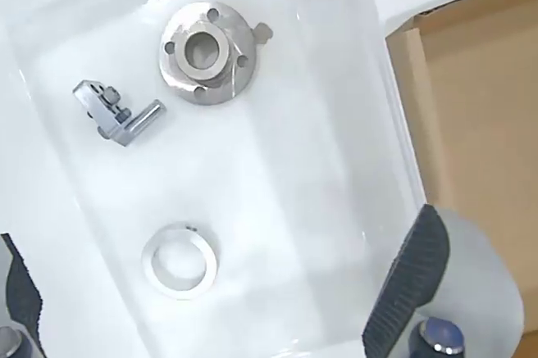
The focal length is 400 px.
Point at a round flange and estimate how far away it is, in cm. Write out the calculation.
Pixel: (207, 57)
Edge pixels: (207, 2), (207, 105)
Span in pixels = 105 - 2 = 103 px
True span ≈ 6.1 cm
Depth = focal length · true span / span in pixels = 400 · 6.1 / 103 = 23.7 cm
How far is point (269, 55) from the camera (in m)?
0.24
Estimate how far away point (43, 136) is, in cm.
26.2
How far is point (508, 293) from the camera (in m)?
0.08
